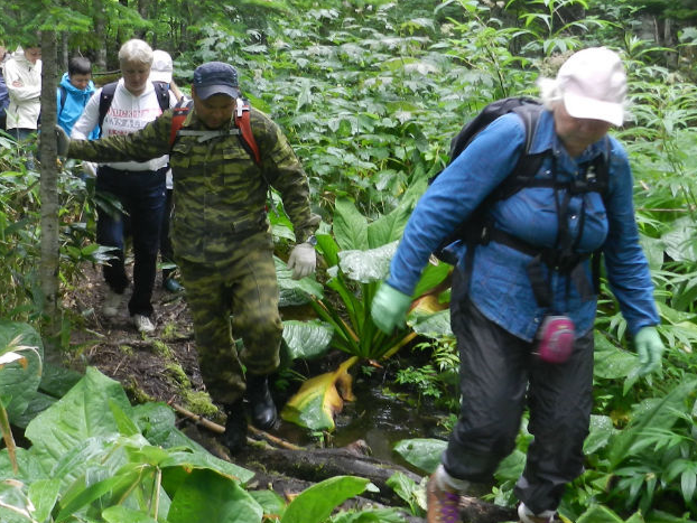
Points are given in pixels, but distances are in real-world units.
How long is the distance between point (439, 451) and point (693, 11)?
33.9ft

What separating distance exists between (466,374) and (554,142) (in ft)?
3.15

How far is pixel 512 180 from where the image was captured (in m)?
2.85

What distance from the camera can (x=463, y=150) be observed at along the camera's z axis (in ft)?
10.1

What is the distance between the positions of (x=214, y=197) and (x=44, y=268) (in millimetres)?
1030

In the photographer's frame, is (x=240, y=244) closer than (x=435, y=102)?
Yes

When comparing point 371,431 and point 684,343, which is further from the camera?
point 371,431

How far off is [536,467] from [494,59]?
13.1 feet

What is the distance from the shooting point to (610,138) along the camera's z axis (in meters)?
2.91

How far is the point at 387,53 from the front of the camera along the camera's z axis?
9783 mm

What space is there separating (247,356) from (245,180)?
1.02 metres

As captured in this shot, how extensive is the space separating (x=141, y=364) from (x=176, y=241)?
1.27 metres

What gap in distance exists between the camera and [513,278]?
2892 millimetres

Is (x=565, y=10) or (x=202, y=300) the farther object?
(x=565, y=10)

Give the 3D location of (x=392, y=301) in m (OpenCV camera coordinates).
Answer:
(0.16, 0.15, 2.97)

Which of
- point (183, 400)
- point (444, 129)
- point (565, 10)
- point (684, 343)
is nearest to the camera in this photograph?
point (684, 343)

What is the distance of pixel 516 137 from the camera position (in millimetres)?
2791

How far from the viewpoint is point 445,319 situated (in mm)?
4916

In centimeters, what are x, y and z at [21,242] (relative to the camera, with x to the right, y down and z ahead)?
(-199, -11, 428)

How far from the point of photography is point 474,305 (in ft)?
9.82

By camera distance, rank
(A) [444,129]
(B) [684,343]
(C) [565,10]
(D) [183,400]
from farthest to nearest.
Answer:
(C) [565,10], (A) [444,129], (D) [183,400], (B) [684,343]

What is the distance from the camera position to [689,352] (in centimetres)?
391

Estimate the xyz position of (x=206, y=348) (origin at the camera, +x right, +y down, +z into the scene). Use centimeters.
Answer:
(-82, 49, 422)
